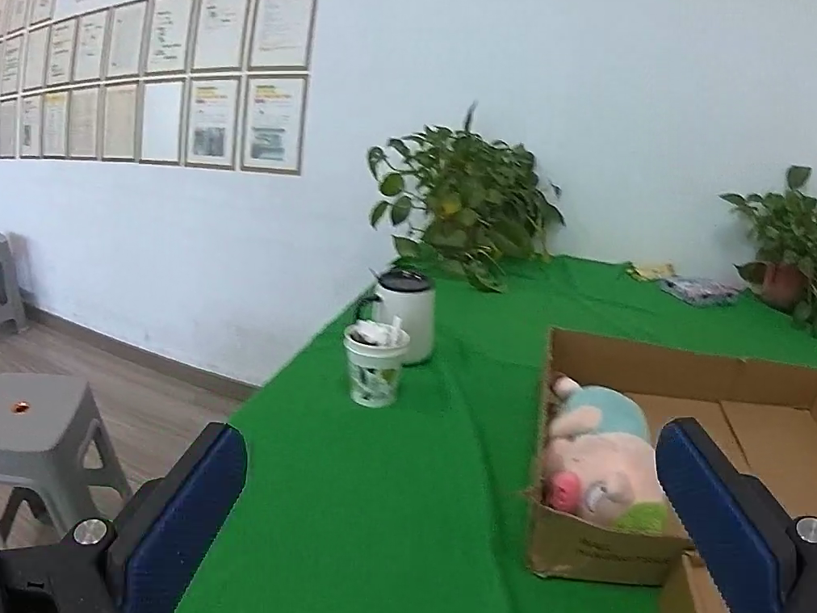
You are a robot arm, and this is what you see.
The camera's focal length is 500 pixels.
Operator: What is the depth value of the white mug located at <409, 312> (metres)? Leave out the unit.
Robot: 0.660
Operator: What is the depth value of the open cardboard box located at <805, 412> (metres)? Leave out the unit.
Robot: 0.609
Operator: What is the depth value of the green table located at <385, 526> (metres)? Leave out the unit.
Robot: 0.383
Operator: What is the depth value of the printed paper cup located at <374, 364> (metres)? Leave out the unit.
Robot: 0.551
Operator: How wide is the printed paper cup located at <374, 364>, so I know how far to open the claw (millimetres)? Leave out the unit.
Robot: 66
